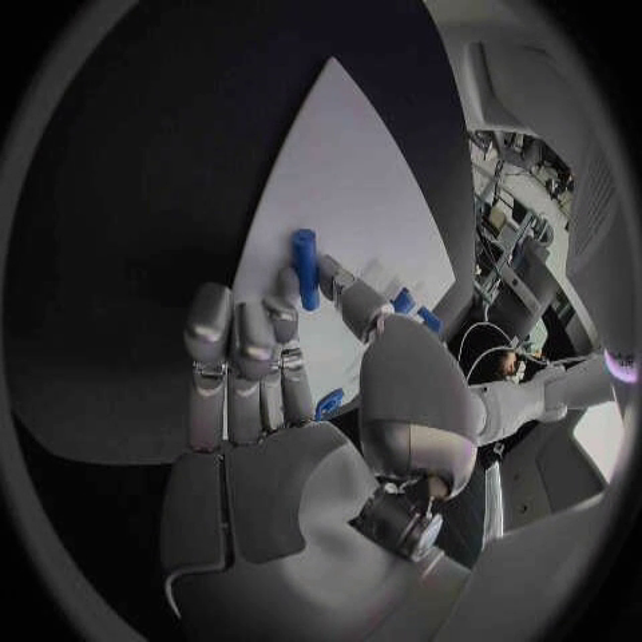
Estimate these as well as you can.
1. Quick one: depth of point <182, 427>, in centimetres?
The z-distance from the camera to point <182, 427> is 19.8 cm.
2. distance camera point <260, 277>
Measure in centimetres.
The z-distance from the camera to point <260, 277> is 11.4 cm.
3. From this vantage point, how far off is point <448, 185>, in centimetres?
The range from the camera to point <448, 185> is 14.2 cm.
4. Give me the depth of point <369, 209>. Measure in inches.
The estimated depth of point <369, 209> from the camera is 4.8 in.
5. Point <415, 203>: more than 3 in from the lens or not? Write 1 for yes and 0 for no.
1
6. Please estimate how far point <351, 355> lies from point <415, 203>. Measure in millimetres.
As the crow flies, point <351, 355> to point <415, 203> is 190 mm.
